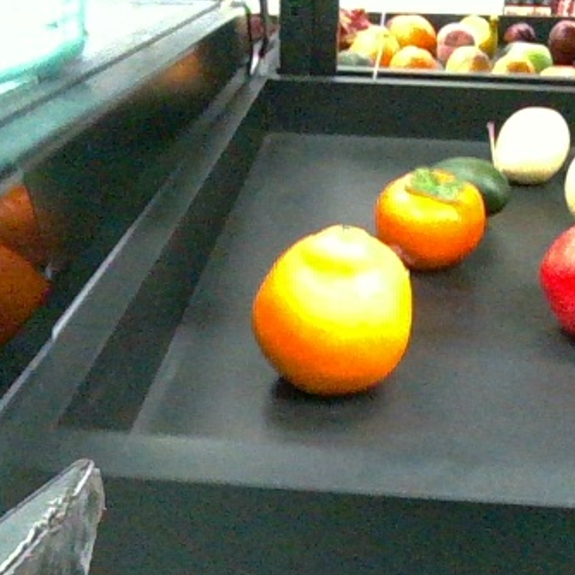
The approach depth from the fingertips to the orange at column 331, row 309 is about 0.232 m.
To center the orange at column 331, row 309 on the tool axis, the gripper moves 0.001 m to the right and 0.088 m down.
